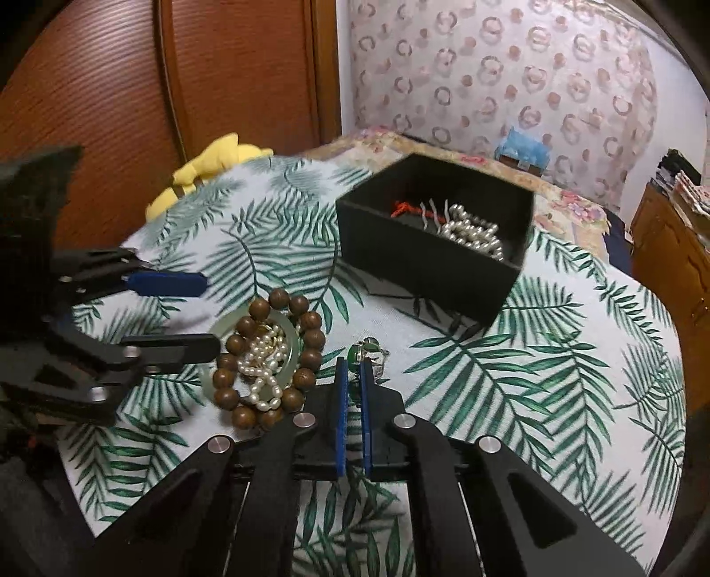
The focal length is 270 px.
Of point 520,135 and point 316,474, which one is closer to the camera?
point 316,474

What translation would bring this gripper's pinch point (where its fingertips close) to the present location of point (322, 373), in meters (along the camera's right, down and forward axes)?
(-0.020, 0.008, 0.029)

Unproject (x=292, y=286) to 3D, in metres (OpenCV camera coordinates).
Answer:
(-0.047, -0.010, 0.207)

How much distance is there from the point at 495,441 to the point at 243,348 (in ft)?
0.474

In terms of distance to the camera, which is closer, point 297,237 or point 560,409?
point 560,409

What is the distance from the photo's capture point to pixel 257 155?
663 mm

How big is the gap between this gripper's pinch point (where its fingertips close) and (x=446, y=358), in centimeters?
6.4

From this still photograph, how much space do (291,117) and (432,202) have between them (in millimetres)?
1134

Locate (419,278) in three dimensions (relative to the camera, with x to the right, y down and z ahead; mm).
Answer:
(44, -14, 181)

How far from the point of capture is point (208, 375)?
15.3 centimetres

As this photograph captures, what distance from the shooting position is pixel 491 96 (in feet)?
4.222

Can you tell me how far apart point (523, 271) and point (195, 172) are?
2.424 ft

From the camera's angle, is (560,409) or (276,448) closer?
(276,448)

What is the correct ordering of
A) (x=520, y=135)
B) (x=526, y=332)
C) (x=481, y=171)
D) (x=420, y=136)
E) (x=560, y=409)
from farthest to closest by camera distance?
(x=420, y=136) → (x=520, y=135) → (x=481, y=171) → (x=526, y=332) → (x=560, y=409)

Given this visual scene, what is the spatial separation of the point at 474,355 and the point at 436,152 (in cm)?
130.2

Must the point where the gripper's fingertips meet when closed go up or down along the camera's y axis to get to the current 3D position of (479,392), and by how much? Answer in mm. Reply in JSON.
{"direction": "down", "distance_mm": 18}

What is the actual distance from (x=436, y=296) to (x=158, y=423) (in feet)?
0.692

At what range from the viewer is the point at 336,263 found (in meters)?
0.221

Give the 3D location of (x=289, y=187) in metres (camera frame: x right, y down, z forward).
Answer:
(-0.081, -0.141, 0.320)

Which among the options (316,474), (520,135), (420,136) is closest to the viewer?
(316,474)

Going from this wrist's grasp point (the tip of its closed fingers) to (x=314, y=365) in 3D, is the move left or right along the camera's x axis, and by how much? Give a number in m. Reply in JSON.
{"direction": "left", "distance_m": 0.024}

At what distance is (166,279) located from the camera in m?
0.151

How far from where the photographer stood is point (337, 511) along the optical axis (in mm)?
106

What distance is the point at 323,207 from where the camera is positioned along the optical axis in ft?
0.923

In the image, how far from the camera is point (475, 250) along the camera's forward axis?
0.139m

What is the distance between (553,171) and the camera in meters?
1.352

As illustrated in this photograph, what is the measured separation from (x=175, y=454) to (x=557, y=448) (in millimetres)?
232
